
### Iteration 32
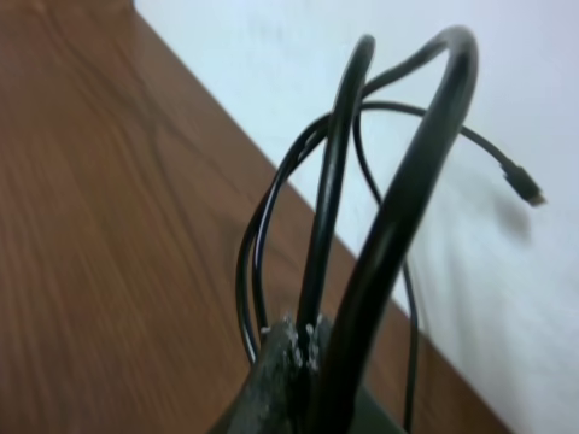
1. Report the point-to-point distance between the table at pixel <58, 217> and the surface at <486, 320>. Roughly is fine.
About 38 cm.
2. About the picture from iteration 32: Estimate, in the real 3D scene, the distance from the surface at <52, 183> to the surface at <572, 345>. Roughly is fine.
About 46 cm.
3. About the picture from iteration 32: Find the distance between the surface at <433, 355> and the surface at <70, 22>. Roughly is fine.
About 68 cm.

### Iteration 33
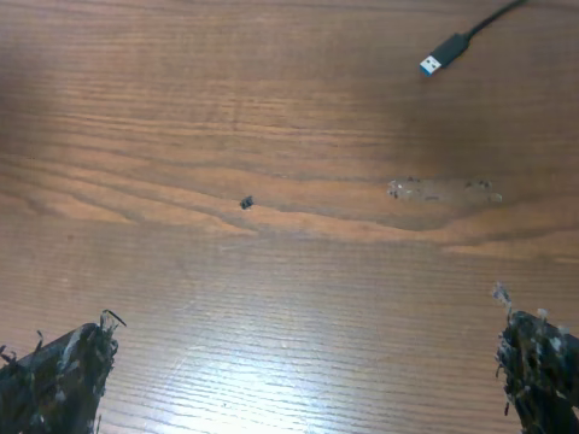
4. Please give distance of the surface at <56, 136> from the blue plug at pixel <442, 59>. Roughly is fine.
About 33 cm.
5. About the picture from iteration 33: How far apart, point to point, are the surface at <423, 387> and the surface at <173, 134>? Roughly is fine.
About 28 cm.
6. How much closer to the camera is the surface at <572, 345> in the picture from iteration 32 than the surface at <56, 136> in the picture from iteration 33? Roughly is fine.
9 cm.
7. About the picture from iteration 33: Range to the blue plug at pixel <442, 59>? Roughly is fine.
About 30 cm.
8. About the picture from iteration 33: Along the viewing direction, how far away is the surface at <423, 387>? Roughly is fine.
About 27 cm.
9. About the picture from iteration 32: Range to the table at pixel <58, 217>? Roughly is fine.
About 36 cm.
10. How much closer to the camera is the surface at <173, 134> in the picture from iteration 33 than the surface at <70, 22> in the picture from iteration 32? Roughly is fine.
27 cm.
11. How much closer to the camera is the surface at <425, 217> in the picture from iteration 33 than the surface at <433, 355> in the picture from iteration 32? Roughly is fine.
6 cm.
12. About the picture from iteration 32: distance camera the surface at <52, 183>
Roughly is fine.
About 39 cm.
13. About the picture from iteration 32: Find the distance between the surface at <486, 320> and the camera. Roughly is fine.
About 30 cm.
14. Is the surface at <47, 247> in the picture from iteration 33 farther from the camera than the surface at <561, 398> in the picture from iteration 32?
Yes.
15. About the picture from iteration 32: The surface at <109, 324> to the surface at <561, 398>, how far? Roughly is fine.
About 34 cm.
